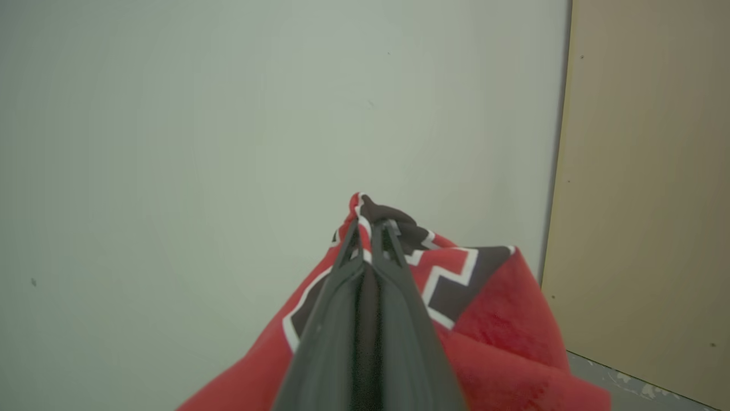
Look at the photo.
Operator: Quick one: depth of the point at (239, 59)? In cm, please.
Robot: 33.8
